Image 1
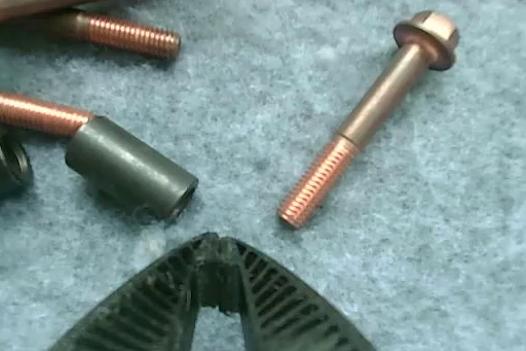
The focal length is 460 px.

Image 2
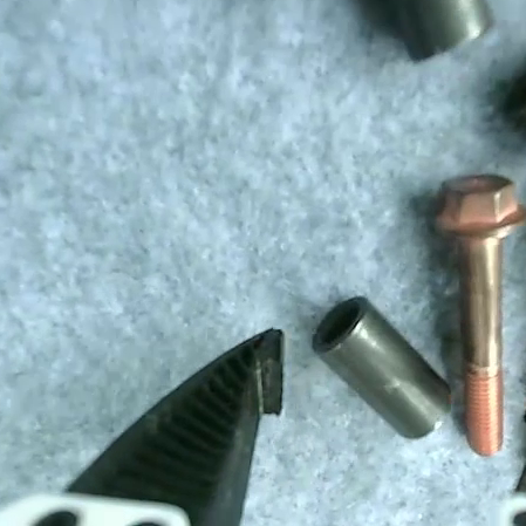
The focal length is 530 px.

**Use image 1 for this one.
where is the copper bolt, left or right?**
left

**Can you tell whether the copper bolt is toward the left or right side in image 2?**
right

